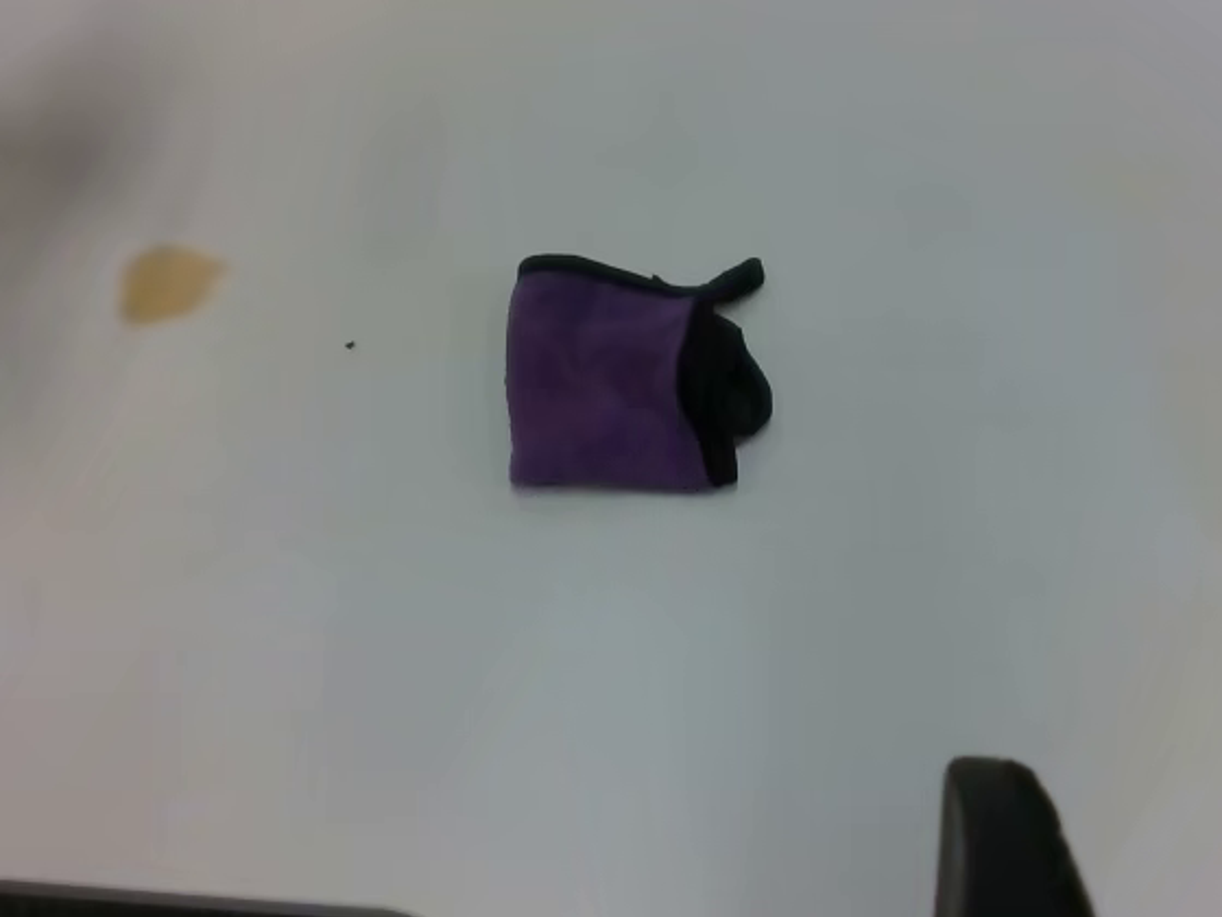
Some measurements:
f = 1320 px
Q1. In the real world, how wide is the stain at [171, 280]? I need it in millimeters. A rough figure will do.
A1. 41 millimeters

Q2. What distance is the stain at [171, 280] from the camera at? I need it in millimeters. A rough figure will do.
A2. 608 millimeters

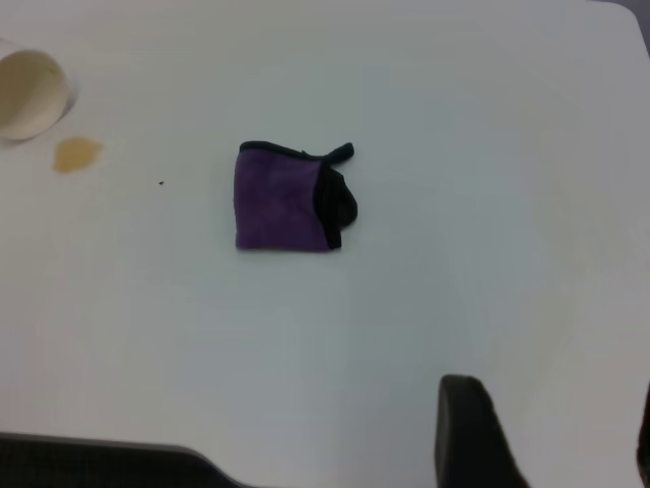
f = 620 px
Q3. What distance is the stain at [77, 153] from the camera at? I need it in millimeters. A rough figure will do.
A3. 607 millimeters

